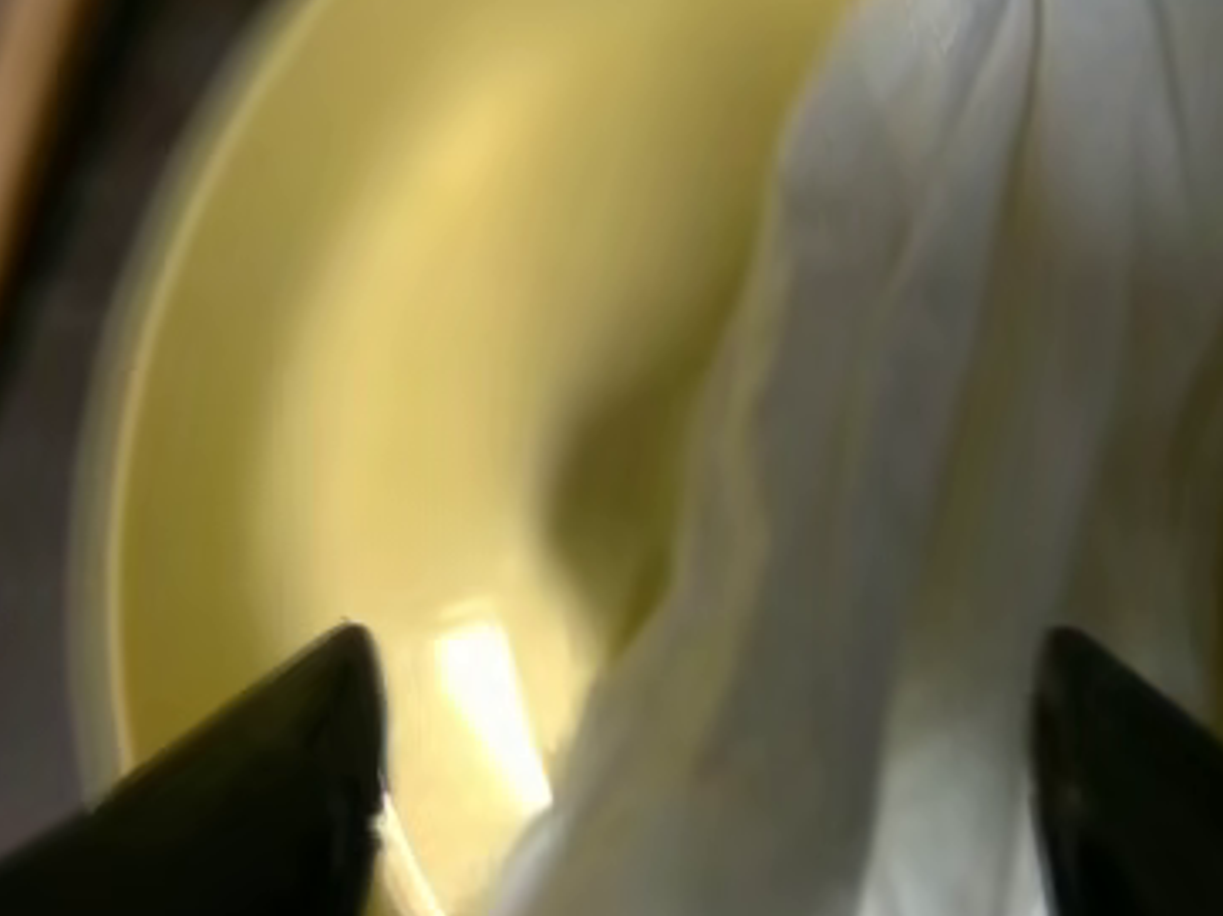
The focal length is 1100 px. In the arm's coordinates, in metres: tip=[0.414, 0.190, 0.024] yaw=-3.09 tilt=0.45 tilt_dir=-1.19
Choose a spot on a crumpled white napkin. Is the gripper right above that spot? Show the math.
Crumpled white napkin: pixel (1042, 230)
Spot straight below the gripper: (702, 702)
Offset right in the picture ≈ 0.030 m
Offset up in the picture ≈ 0.043 m
Picture right, in the arm's axes = (cos(yaw), sin(yaw)) = (cos(-3.09), sin(-3.09)) = (-0.999, -0.052)
Picture up, in the arm's axes = (-sin(yaw), cos(yaw)) = (0.052, -0.999)
Move = offset right · picture right + offset up · picture up = 0.030 · (-0.999, -0.052) + 0.043 · (0.052, -0.999) = (-0.028, -0.045) m
Goal = tip + move = (0.414, 0.190) + (-0.028, -0.045) = (0.386, 0.145) m
Distance to move = √((-0.028)² + (-0.045)²) = 0.053 m
Lined up (within 0.02 m)? 0.053 ≥ 0.02, so no
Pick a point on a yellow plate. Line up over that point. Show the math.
Yellow plate: pixel (469, 301)
Spot straight below the gripper: (702, 702)
Offset right in the picture ≈ -0.029 m
Offset up in the picture ≈ 0.038 m
Picture right, in the arm's axes = (cos(yaw), sin(yaw)) = (cos(-3.09), sin(-3.09)) = (-0.999, -0.052)
Picture up, in the arm's axes = (-sin(yaw), cos(yaw)) = (0.052, -0.999)
Move = offset right · picture right + offset up · picture up = -0.029 · (-0.999, -0.052) + 0.038 · (0.052, -0.999) = (0.031, -0.036) m
Goal = tip + move = (0.414, 0.190) + (0.031, -0.036) = (0.445, 0.154) m
Distance to move = √(0.031² + (-0.036)²) = 0.048 m
Lined up before moving (within 0.02 m)? 0.048 ≥ 0.02, so no
